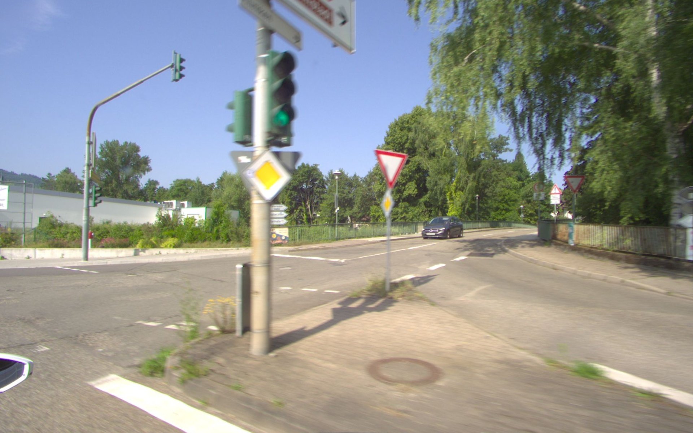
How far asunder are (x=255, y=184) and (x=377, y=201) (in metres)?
52.0

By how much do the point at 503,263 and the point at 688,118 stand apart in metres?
6.37

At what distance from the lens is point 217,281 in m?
9.48

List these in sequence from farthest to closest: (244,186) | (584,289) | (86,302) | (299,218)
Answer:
1. (244,186)
2. (299,218)
3. (584,289)
4. (86,302)

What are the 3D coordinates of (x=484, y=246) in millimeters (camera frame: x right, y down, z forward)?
(7115, 1180, 18340)

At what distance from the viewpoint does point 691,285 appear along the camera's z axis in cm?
788

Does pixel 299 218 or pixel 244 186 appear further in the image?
pixel 244 186

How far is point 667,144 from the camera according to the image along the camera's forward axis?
1024 centimetres

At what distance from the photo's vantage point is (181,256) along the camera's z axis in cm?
1519

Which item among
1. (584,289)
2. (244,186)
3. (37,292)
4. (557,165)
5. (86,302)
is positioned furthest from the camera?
(244,186)

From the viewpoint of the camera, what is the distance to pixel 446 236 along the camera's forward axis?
2357 centimetres

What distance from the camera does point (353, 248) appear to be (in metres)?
18.5

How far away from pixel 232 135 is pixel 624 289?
28.4 feet

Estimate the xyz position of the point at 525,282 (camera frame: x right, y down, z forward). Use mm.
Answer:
(4377, 1395, 8692)

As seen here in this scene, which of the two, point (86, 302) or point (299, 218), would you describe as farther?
point (299, 218)

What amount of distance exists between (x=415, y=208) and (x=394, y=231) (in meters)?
20.8

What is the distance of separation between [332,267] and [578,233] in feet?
30.7

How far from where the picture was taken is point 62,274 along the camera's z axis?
11478 mm

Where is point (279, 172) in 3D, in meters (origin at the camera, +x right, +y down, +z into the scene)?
(-0.75, -0.54, 3.93)

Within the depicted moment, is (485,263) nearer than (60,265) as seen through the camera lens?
Yes

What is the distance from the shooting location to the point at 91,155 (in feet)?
49.5

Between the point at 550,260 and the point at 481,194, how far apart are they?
137 feet

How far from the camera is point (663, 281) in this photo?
26.8 feet
